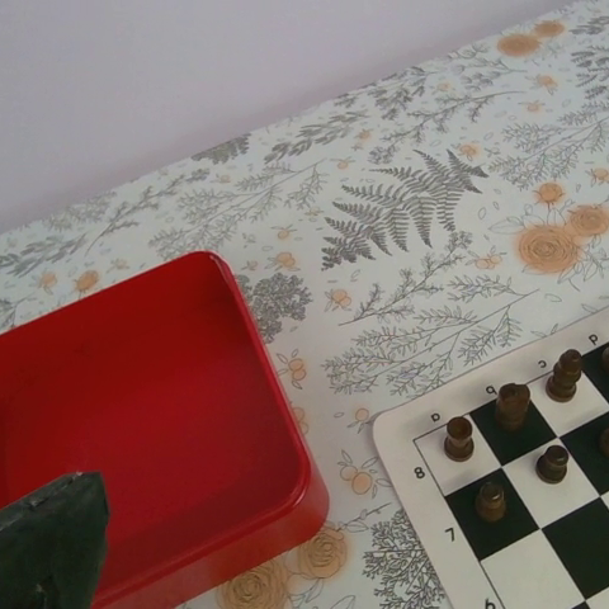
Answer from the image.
How far must the arm move sideways so the gripper is aligned with the red tray at [128, 406]?
Answer:
15.2 centimetres to the left
What's the remaining forward stroke to the red tray at [128, 406]?
Answer:
22.6 centimetres
